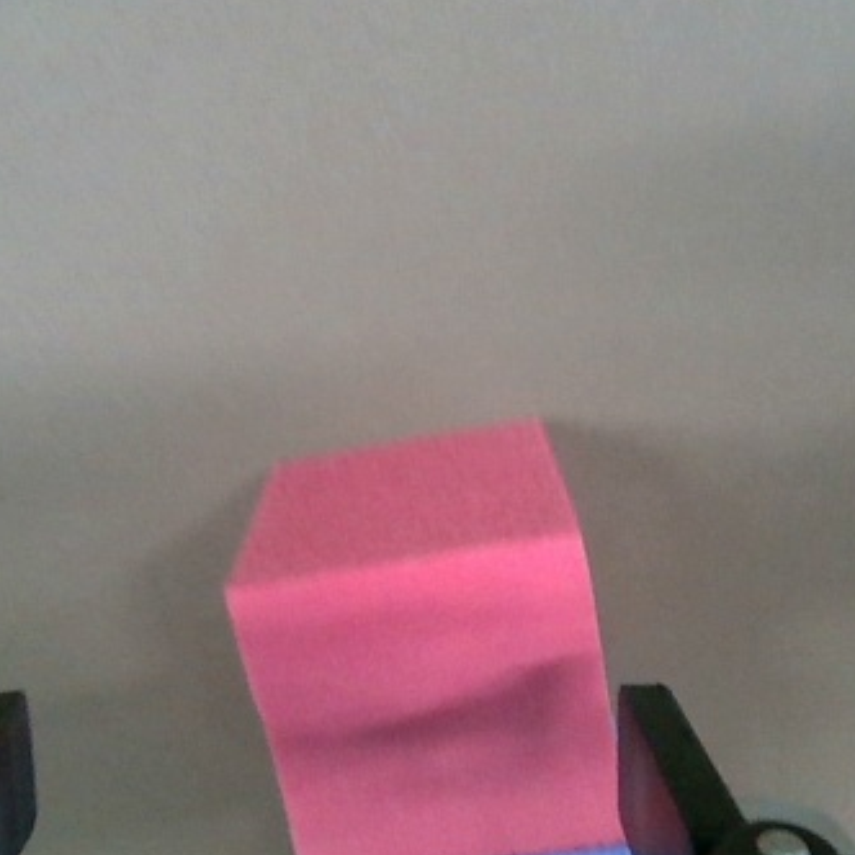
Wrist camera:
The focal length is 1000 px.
Prompt: Work out how the tool tip must move in its own frame to touch the pink block. Measure in centimetres. Leave out the unit. Use signs: + is right and up and forward.
Response: [1.3, 2.2, -0.6]

